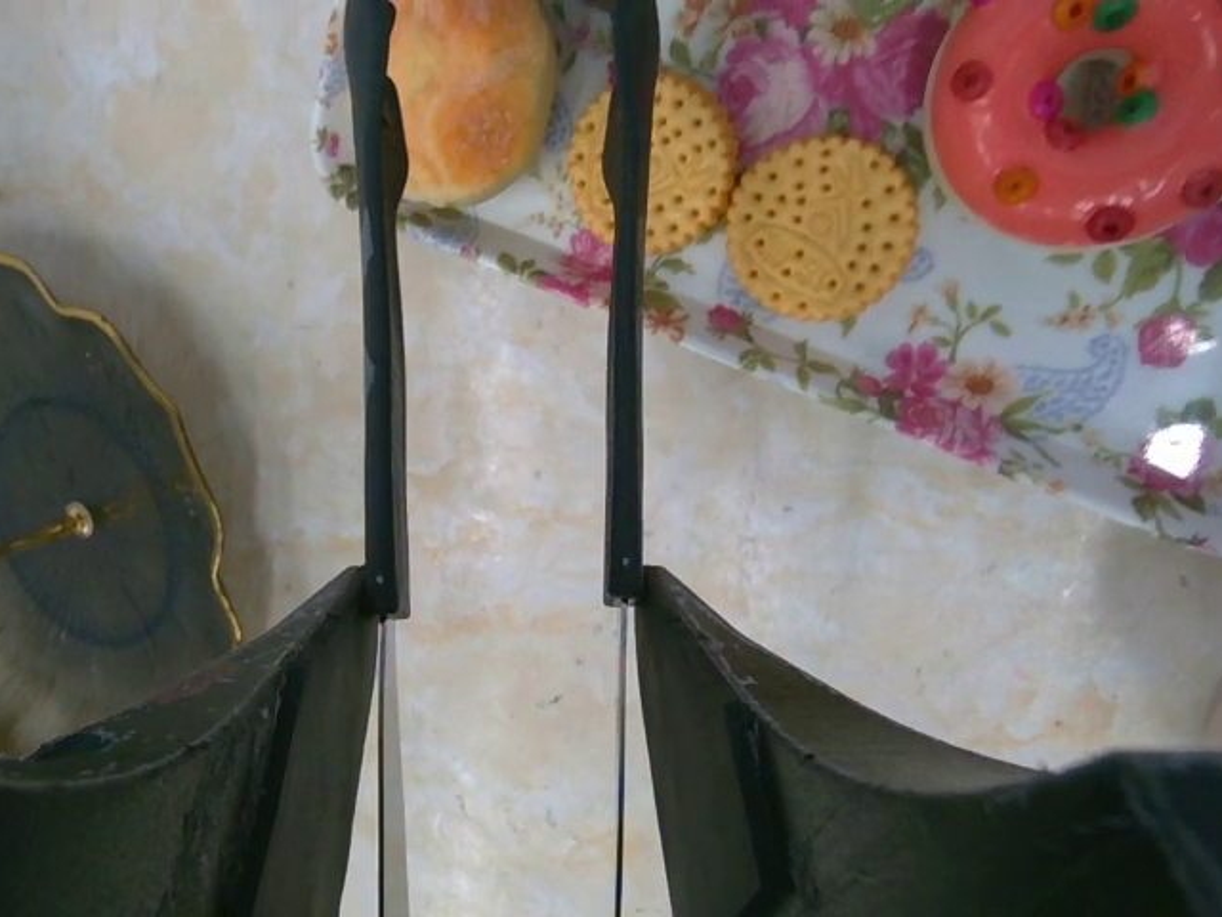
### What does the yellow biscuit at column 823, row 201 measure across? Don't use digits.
Five centimetres

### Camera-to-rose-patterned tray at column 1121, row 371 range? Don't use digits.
Twenty centimetres

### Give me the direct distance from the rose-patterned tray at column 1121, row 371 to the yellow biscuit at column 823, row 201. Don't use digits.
Nine centimetres

